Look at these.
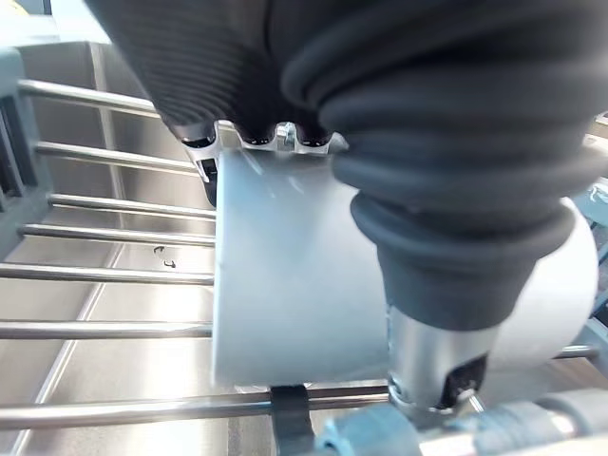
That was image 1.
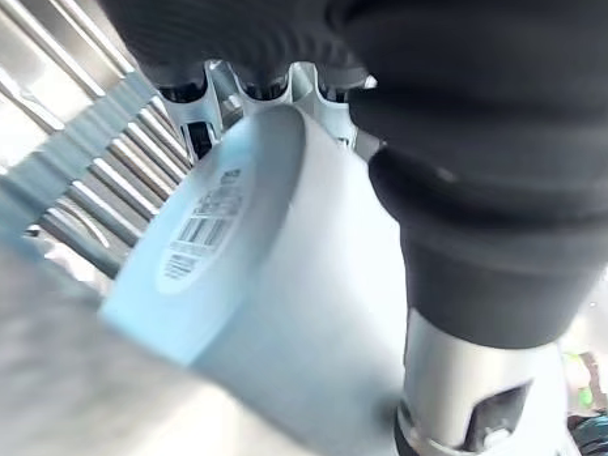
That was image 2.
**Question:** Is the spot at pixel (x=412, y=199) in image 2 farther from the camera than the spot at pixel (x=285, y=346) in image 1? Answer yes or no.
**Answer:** no

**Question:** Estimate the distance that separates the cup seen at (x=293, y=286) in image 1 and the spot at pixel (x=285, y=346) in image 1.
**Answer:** 21 millimetres

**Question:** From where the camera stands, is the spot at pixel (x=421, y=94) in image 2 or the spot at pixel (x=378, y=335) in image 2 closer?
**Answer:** the spot at pixel (x=421, y=94) in image 2

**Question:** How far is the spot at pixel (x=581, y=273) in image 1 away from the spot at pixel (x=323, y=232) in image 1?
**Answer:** 87 millimetres

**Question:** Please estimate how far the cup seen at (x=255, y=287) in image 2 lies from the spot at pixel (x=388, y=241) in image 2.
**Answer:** 37 millimetres

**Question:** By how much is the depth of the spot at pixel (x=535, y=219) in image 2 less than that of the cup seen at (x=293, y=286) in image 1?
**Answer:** 30 millimetres

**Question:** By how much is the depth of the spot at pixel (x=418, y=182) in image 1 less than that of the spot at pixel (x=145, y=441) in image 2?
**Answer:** 41 millimetres

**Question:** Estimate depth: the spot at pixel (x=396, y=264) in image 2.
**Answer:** 105 millimetres

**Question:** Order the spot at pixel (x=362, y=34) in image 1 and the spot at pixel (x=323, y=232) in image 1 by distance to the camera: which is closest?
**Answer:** the spot at pixel (x=362, y=34) in image 1

